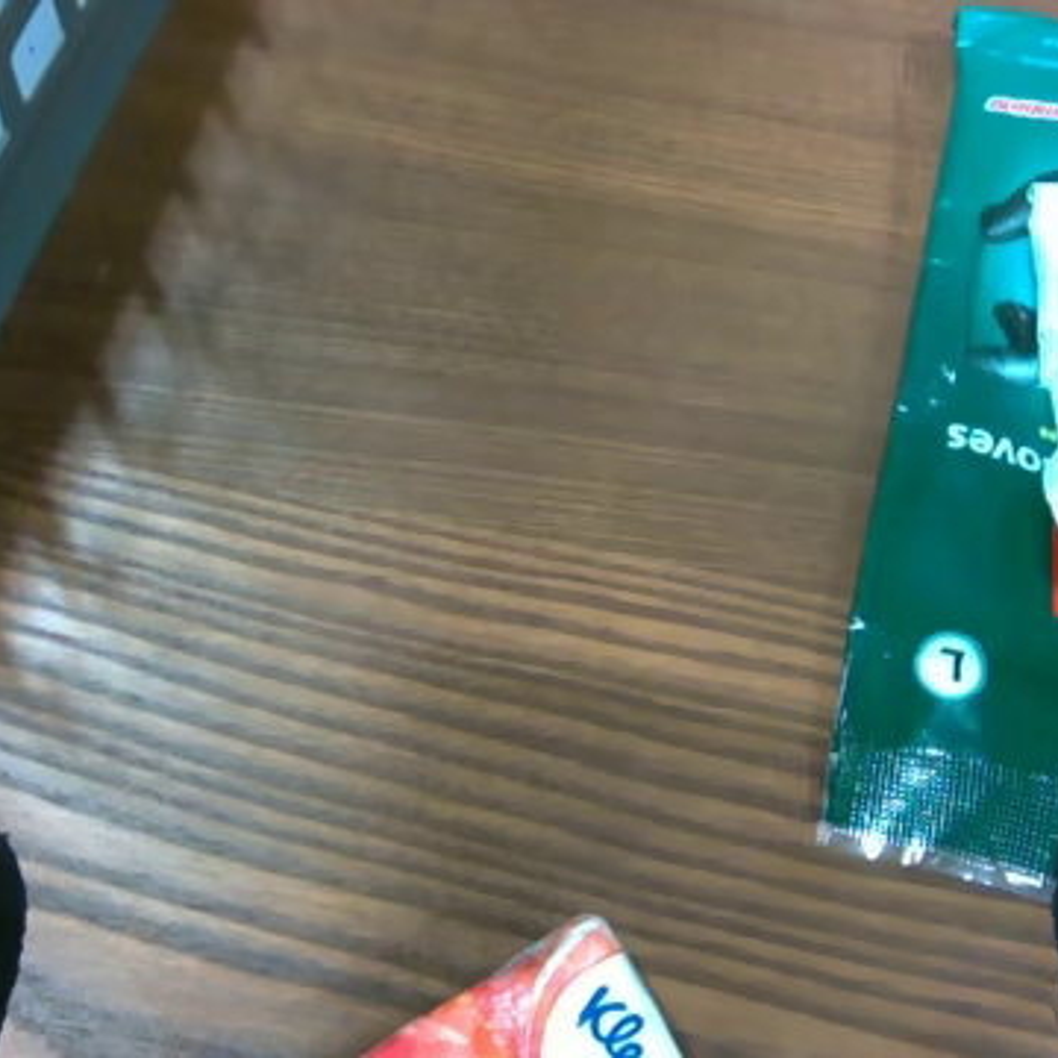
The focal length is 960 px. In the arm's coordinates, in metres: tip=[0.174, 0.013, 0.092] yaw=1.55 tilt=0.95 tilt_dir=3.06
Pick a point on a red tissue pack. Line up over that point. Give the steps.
Red tissue pack: pixel (559, 1009)
Going straight down, the gripper lands at: (507, 952)
Error right in the image ≈ 0.009 m
Error up in the image ≈ -0.011 m
Image right, in the arm's axes = (cos(yaw), sin(yaw)) = (cos(1.55), sin(1.55)) = (0.021, 1.000)
Image up, in the arm's axes = (-sin(yaw), cos(yaw)) = (-1.000, 0.021)
Move = error right * image right + error up * image up = 0.009 * (0.021, 1.000) + (-0.011) * (-1.000, 0.021) = (0.011, 0.009) m
Goal = tip + move = (0.174, 0.013) + (0.011, 0.009) = (0.185, 0.022) m
Length of the move = sqrt(0.011^2 + 0.009^2) = 0.014 m
Lined up to begin with (within 0.02 m)? 0.014 < 0.02, so yes
